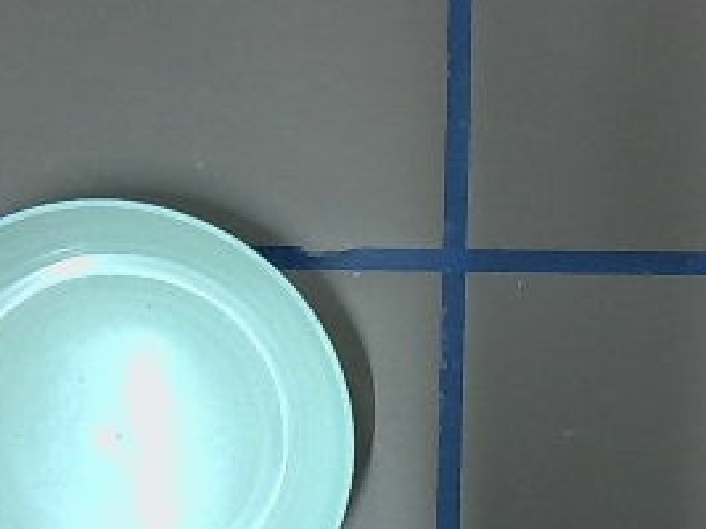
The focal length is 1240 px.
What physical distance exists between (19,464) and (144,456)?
0.050m

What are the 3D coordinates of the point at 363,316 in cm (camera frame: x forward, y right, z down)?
(51.6, 0.5, 2.1)

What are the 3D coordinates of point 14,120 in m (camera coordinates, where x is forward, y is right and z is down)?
(0.519, -0.135, -0.058)

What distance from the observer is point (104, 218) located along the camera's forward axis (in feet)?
1.642

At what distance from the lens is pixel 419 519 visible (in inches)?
20.54

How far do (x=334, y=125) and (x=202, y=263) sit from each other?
7.7 centimetres

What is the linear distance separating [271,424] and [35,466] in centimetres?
9.7

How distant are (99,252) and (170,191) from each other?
37 millimetres

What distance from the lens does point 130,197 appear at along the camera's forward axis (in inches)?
20.43

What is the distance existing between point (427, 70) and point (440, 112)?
18mm

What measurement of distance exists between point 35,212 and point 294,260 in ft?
0.333

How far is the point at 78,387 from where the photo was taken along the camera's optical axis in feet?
1.708

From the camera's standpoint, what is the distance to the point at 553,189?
1.664 feet

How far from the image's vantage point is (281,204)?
0.515 metres

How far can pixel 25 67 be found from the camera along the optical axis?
51.8cm

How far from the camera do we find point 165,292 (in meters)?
0.514

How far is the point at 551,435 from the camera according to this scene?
515 mm

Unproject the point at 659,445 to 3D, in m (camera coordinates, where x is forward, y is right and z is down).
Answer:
(0.513, 0.130, 0.077)
